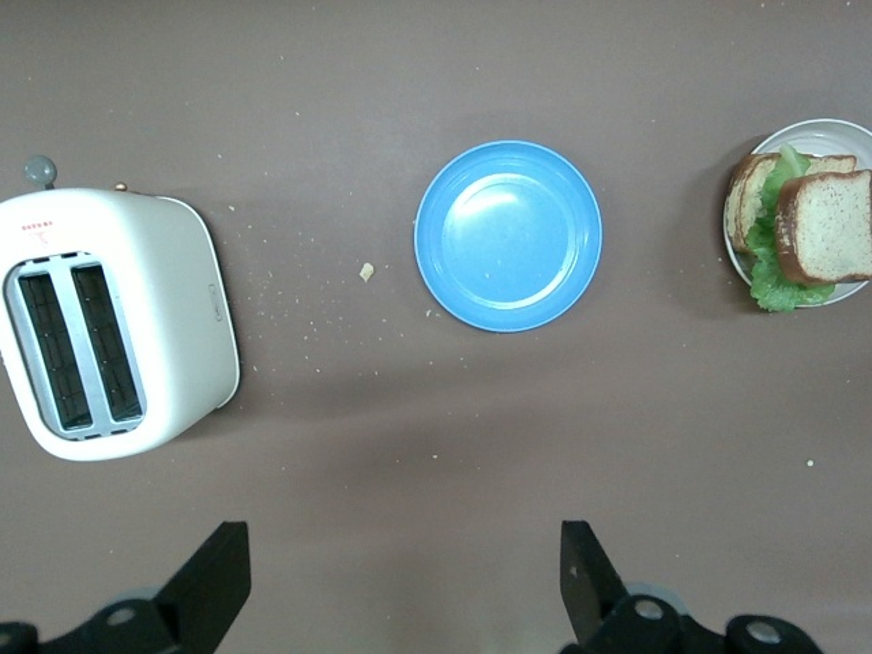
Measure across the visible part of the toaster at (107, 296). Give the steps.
Physical size ≈ 21.3 cm
Opposite edges: (86, 189), (139, 452)
Size in pixels = √((139 − 86)² + (452 − 189)²) = 268 px
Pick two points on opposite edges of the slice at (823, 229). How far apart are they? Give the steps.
Physical size ≈ 10.5 cm
Opposite edges: (823, 173), (823, 282)
Size in pixels = 282 − 173 = 109 px
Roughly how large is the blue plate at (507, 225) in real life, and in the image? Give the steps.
Physical size ≈ 19.9 cm
Opposite edges: (441, 303), (576, 168)
Size in pixels = √((576 − 441)² + (303 − 168)²) = 191 px
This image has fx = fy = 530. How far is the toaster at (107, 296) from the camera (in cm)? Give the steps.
Distance from the camera = focal length × physical size / size in pixels = 530 × 21.3 / 268 = 42.1 cm
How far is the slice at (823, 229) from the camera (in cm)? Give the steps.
Distance from the camera = focal length × physical size / size in pixels = 530 × 10.5 / 109 = 51.1 cm
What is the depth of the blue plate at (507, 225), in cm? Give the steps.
Distance from the camera = focal length × physical size / size in pixels = 530 × 19.9 / 191 = 55.2 cm
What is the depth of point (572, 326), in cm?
59.6
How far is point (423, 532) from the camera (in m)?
0.63
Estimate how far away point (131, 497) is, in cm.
61.0
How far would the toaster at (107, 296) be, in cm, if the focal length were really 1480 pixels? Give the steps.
Distance from the camera = focal length × physical size / size in pixels = 1480 × 21.3 / 268 = 117.6 cm
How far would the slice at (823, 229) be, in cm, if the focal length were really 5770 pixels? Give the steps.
Distance from the camera = focal length × physical size / size in pixels = 5770 × 10.5 / 109 = 555.8 cm
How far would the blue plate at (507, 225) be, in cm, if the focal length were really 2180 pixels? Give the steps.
Distance from the camera = focal length × physical size / size in pixels = 2180 × 19.9 / 191 = 227.1 cm
